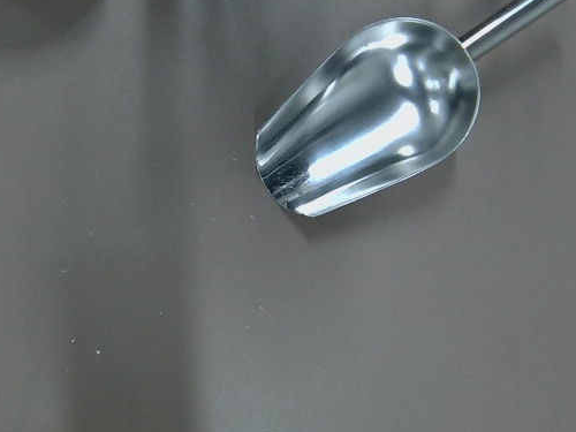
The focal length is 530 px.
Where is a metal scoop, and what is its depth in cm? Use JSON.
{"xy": [387, 108], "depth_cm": 34.5}
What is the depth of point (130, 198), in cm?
37.7
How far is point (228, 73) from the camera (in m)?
0.380
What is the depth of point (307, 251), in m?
0.371
